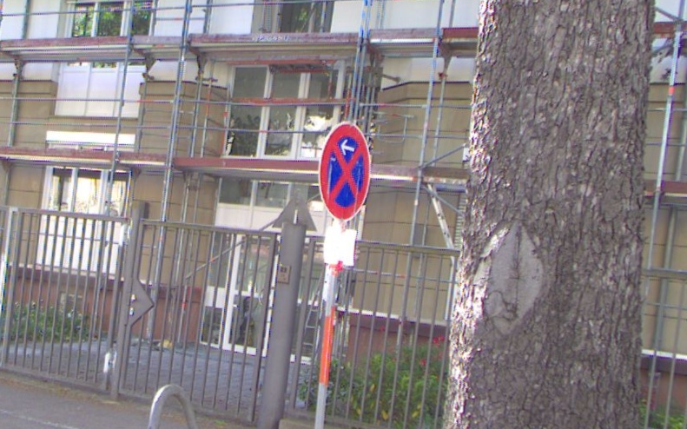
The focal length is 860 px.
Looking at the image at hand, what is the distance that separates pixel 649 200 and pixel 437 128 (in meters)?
11.1

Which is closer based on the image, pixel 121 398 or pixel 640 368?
pixel 640 368

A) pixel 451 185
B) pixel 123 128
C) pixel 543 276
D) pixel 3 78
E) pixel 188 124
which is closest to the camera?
pixel 543 276

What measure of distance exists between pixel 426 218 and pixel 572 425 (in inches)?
429

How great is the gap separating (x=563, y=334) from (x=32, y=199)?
15132 millimetres

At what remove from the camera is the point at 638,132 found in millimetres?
3519

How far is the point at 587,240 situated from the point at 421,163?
10985 mm

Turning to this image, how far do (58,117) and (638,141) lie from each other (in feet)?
49.5

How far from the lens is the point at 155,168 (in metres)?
15.0

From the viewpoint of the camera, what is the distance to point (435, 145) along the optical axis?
46.9 feet

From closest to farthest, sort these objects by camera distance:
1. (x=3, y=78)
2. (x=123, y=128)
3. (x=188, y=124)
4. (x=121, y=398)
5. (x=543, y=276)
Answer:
1. (x=543, y=276)
2. (x=121, y=398)
3. (x=123, y=128)
4. (x=188, y=124)
5. (x=3, y=78)

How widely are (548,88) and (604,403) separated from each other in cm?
115

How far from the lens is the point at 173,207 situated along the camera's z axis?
15.7 metres

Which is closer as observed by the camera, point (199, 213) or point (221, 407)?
point (221, 407)

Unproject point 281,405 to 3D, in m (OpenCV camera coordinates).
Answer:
(-0.61, 1.80, 8.38)

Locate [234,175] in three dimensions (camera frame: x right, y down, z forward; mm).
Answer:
(-1899, -655, 14824)

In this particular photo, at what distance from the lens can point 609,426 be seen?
11.1 feet

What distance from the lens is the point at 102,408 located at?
8.67 metres

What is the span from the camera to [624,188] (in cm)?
345

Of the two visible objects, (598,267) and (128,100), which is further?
(128,100)

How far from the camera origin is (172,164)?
1452 cm

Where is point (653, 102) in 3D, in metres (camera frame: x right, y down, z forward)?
(1.14, -0.40, 3.61)

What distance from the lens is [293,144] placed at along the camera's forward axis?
1573cm
